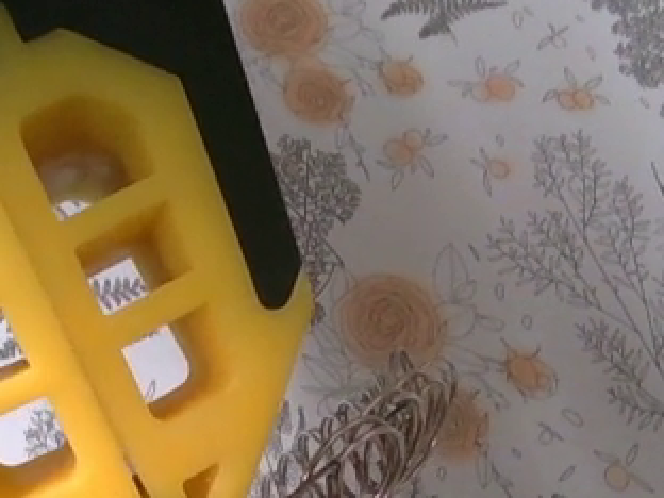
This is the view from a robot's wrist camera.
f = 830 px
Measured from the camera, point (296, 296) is 0.093 meters away.
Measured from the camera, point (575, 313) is 0.340 meters away.
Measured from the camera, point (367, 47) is 0.383 meters away.
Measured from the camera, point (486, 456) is 0.303 meters away.
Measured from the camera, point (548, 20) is 0.413 meters away.
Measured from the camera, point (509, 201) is 0.360 meters away.
